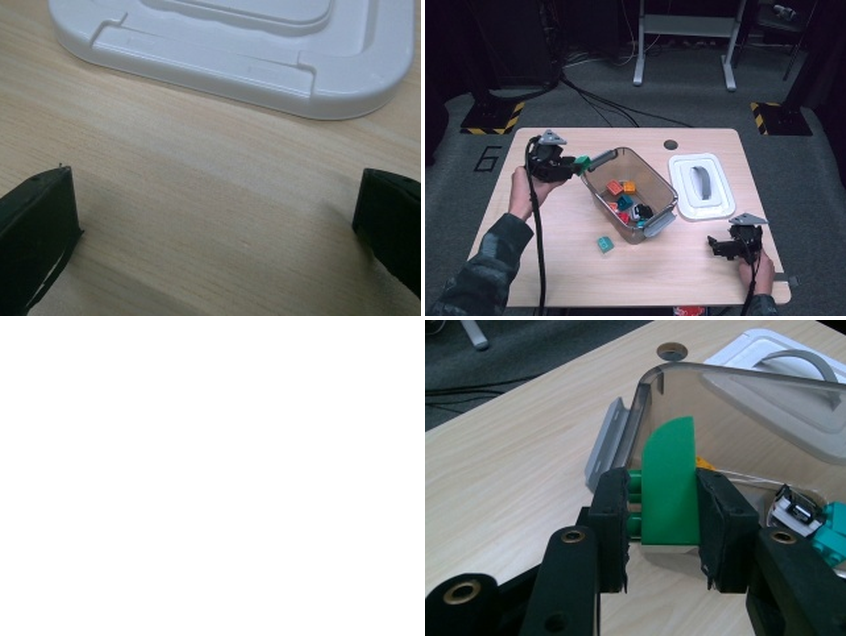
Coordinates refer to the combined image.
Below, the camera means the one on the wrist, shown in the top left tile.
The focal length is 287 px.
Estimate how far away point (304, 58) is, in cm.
11.5
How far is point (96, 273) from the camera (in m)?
0.090
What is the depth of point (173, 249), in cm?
9.4
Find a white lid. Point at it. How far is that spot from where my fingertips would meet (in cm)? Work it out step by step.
Where the fingertips would meet: pixel (211, 174), depth ~ 11.2 cm
White lid: pixel (240, 45), depth ~ 12.7 cm
Ahead = object depth - fingertip depth = 12.7 - 11.2 = 1.5 cm
Right of the fingertips ~ 1.4 cm
Down from the fingertips ~ -5.7 cm
Total distance = sqrt(ahead**2 + right**2 + down**2) = sqrt(1.5**2 + 1.4**2 + (-5.7)**2) = 6.1 cm
